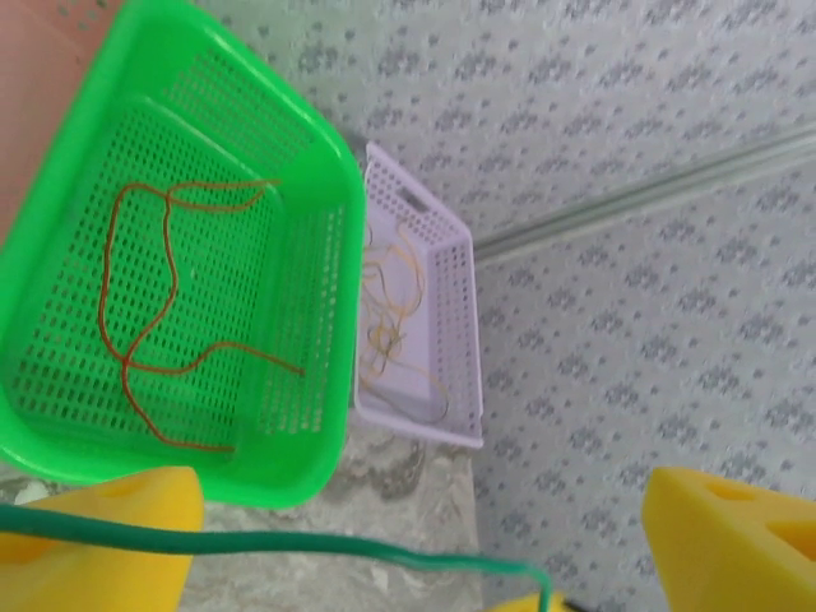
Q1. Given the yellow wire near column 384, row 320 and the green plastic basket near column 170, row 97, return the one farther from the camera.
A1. The yellow wire

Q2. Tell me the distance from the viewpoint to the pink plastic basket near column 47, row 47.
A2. 394 mm

